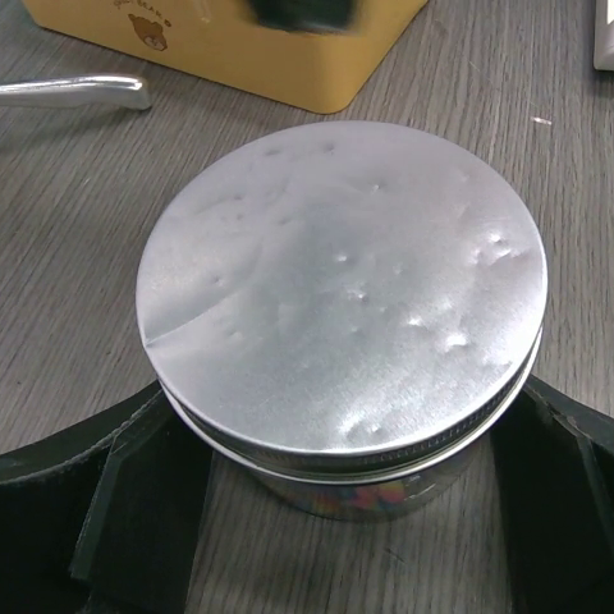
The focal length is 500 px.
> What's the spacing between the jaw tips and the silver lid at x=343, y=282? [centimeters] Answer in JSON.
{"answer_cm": 6.0}
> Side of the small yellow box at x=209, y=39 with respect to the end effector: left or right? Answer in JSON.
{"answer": "left"}
